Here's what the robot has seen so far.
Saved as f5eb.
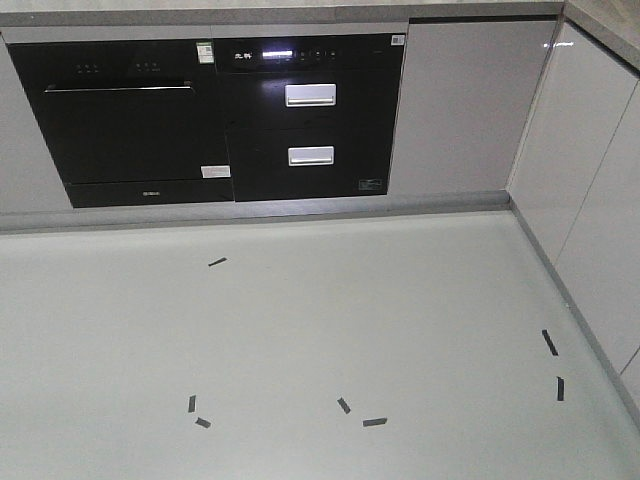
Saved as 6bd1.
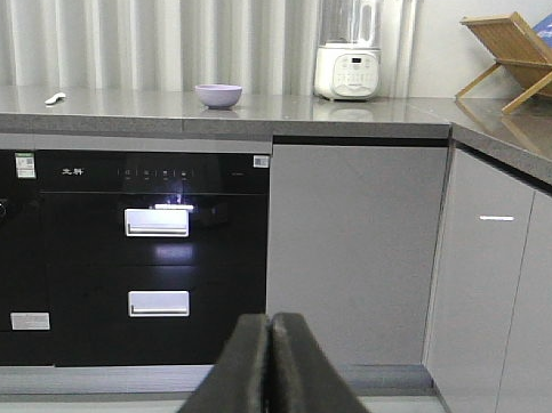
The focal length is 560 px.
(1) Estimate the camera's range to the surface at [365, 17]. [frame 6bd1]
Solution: 1.85 m.
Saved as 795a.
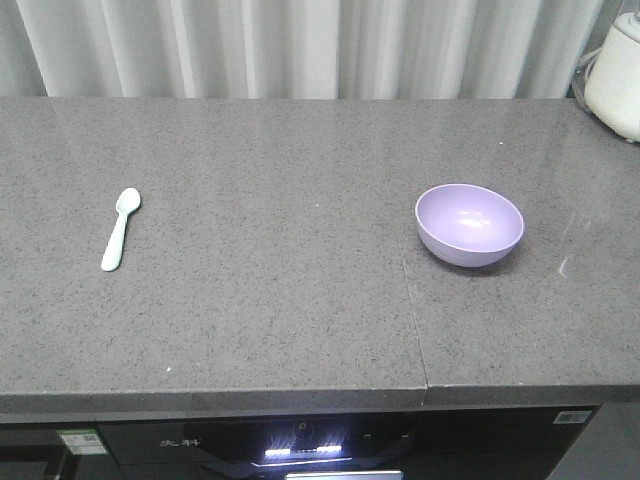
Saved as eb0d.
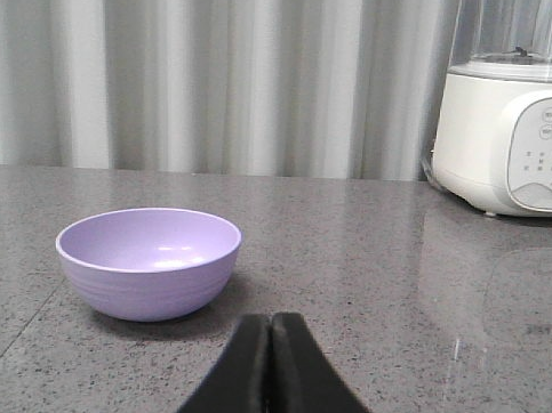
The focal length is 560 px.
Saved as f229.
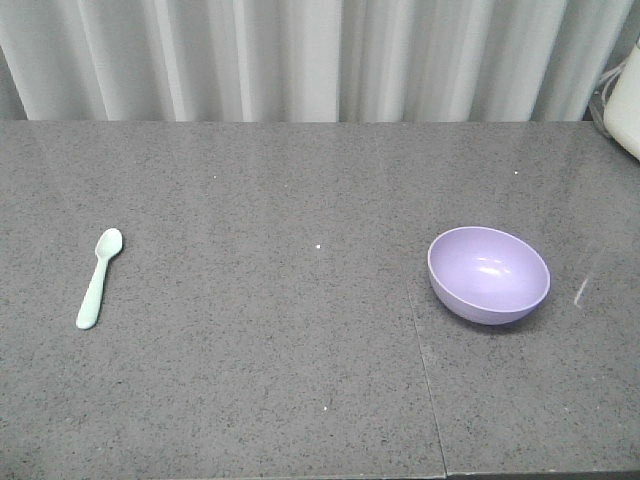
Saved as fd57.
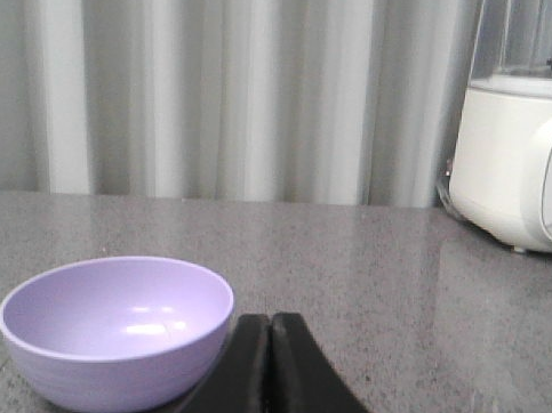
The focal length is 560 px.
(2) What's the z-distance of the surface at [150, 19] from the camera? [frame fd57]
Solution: 0.73 m.
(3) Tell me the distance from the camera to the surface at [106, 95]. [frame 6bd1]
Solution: 1.80 m.
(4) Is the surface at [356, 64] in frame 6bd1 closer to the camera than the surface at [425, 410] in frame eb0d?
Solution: No.
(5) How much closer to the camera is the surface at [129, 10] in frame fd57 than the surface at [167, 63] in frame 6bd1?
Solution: 1.27 m.
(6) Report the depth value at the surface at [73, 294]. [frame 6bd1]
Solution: 1.56 m.
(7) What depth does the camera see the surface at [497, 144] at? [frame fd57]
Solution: 0.62 m.
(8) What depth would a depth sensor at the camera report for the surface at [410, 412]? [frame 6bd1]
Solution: 1.65 m.
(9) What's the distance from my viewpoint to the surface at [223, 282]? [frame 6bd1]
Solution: 1.58 m.
